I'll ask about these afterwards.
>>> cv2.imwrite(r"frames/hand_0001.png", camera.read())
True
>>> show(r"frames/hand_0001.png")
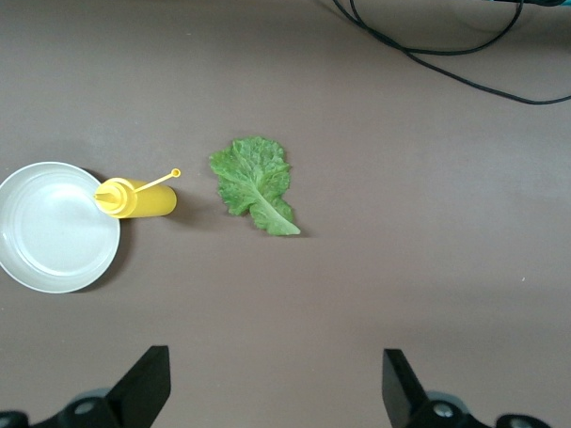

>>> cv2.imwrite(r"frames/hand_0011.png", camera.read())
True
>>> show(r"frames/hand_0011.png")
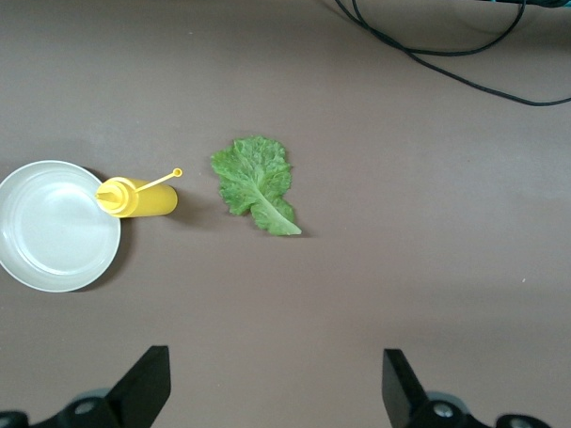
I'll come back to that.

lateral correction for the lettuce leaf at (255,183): left
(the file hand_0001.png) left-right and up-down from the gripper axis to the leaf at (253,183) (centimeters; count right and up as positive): [-6.0, 7.5]
